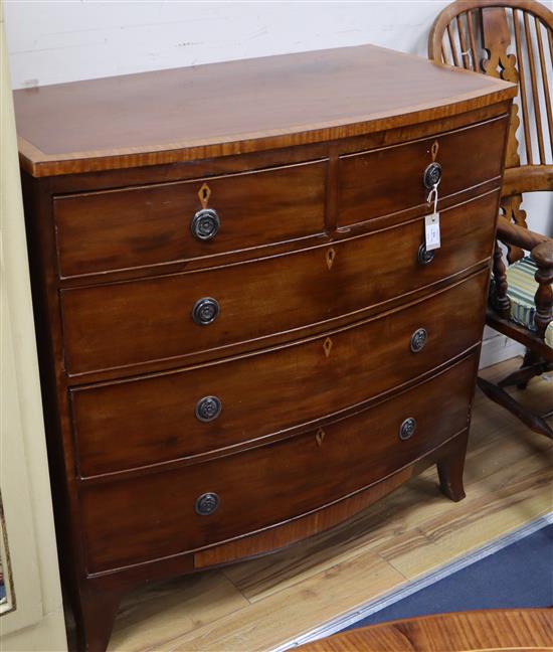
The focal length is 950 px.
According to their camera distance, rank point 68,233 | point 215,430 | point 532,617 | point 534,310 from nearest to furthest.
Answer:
point 532,617
point 68,233
point 215,430
point 534,310

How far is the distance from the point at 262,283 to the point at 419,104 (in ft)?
1.64

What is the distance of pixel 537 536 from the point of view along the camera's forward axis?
2.53 metres

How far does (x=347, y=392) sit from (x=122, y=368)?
1.80ft

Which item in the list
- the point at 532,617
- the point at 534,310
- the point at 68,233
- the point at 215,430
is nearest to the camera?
the point at 532,617

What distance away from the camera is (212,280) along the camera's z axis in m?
1.81

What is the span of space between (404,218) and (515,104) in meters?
1.04

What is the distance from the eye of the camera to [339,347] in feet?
6.71

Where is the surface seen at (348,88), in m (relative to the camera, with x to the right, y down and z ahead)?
(0.16, -0.52, 2.08)

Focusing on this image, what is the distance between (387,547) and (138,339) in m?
1.03

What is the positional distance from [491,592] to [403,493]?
1.38 feet

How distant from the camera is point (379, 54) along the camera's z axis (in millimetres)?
2406

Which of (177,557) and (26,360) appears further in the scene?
(177,557)

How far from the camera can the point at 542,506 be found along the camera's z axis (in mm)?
2631

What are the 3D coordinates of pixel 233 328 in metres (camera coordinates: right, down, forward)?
(-0.08, 0.00, 1.87)

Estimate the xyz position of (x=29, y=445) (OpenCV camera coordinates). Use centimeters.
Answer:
(-47, 23, 182)

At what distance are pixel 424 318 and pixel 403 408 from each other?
0.23 m

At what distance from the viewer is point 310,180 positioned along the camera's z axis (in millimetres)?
1829

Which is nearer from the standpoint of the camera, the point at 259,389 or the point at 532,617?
the point at 532,617

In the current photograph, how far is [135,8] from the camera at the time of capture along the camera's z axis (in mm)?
2166

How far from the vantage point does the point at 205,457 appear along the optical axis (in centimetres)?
197

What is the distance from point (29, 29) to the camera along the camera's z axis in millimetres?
2047

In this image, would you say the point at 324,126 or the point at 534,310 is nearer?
the point at 324,126
